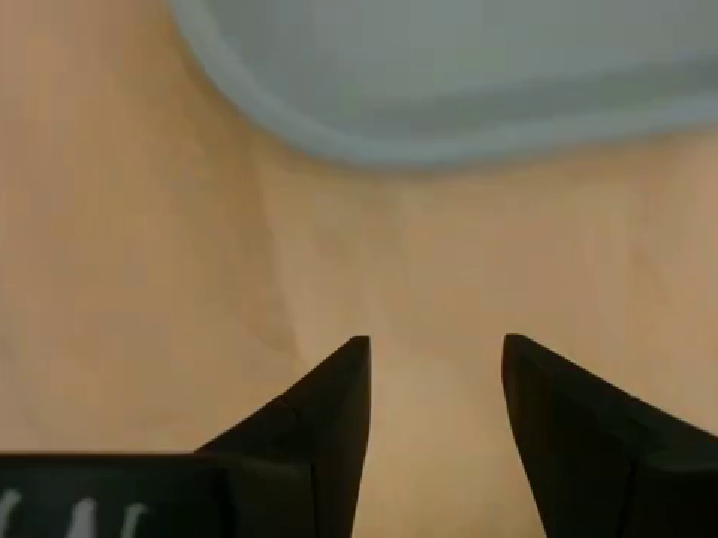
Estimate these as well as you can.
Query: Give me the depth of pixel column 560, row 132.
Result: 17.3 centimetres
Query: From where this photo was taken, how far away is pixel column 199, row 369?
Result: 19.2 centimetres
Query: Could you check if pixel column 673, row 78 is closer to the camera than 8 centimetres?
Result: Nope
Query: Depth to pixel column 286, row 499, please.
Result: 4.9 centimetres
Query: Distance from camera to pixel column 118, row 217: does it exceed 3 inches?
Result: Yep
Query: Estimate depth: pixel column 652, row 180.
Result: 18.3 centimetres
